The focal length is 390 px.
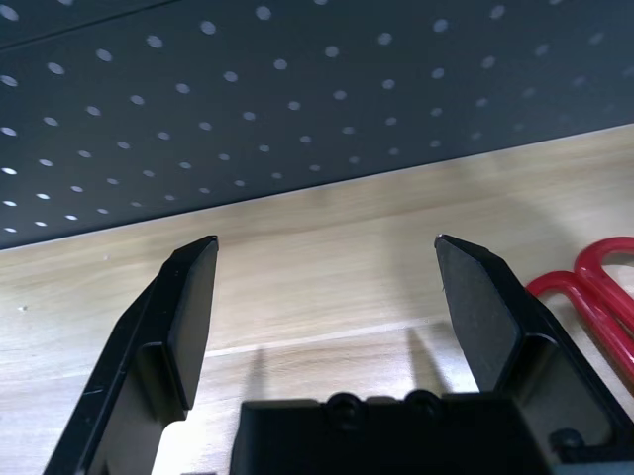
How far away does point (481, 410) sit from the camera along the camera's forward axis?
0.061m

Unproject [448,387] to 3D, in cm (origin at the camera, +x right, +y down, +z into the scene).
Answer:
(6.1, 6.9, 18.2)

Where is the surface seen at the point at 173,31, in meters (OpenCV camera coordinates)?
(-0.062, -0.090, 0.167)

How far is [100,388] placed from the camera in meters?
0.068

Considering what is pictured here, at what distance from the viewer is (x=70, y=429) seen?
62mm

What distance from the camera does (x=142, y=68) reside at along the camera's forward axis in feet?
0.593

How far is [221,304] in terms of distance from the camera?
9.37 inches

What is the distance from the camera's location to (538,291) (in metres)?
0.189

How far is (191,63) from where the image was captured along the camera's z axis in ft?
0.593

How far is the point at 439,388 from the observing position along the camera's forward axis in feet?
0.600

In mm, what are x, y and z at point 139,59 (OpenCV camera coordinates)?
(-81, -82, 177)

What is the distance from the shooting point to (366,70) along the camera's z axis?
190 mm
